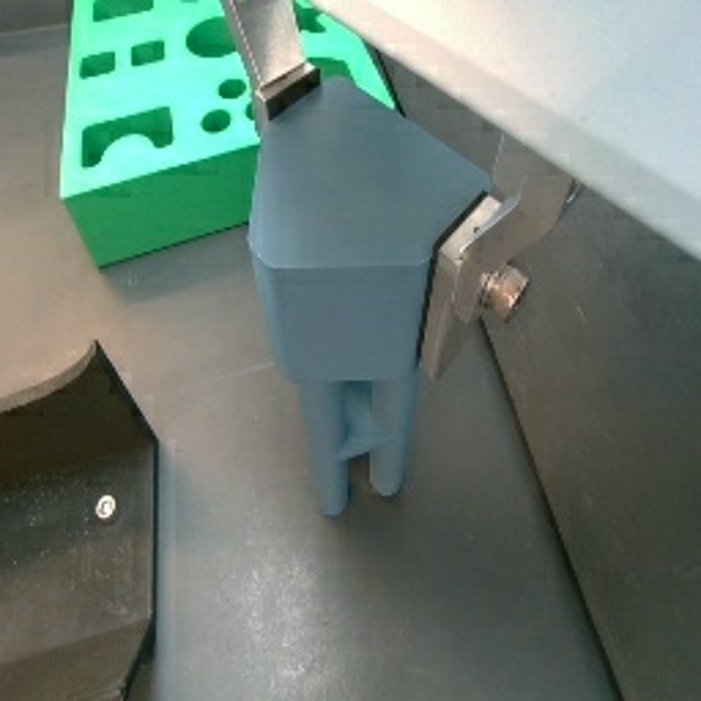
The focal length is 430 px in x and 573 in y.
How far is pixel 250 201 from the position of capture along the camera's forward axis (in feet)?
1.035

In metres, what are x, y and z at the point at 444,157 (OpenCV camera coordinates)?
(0.032, -0.045, 0.133)

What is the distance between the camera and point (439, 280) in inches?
4.74

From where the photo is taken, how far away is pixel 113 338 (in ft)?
0.930

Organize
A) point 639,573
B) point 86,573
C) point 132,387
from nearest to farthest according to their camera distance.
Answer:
point 639,573
point 86,573
point 132,387

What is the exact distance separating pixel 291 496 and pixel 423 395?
9.0 centimetres

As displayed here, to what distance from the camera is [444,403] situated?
25.8 cm

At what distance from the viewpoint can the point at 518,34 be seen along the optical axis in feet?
0.216

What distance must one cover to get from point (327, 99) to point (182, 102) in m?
0.211

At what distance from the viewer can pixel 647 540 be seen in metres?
0.188

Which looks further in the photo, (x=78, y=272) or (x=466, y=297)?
(x=78, y=272)

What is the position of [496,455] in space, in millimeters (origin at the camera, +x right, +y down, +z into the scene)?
(88, 45, 243)

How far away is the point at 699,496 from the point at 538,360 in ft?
0.283

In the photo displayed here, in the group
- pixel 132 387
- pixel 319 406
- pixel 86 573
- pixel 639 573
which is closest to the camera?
pixel 319 406

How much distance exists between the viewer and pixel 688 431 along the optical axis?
0.185m

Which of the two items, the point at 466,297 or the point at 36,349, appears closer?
the point at 466,297

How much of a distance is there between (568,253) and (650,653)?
5.92 inches

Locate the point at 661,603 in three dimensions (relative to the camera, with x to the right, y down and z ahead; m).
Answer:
(0.136, 0.081, 0.181)

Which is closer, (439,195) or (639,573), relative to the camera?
(439,195)

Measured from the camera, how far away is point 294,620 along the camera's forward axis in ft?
0.682

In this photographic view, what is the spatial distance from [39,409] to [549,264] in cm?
27.4

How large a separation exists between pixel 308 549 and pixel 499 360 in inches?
5.56

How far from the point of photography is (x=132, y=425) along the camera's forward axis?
0.743 feet
